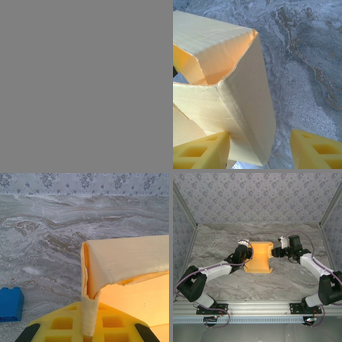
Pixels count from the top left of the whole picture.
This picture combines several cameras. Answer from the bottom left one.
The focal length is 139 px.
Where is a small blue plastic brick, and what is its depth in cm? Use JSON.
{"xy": [7, 304], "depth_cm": 18.7}
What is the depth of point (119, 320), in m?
0.068
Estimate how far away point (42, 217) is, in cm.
34.7
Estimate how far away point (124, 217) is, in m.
0.397
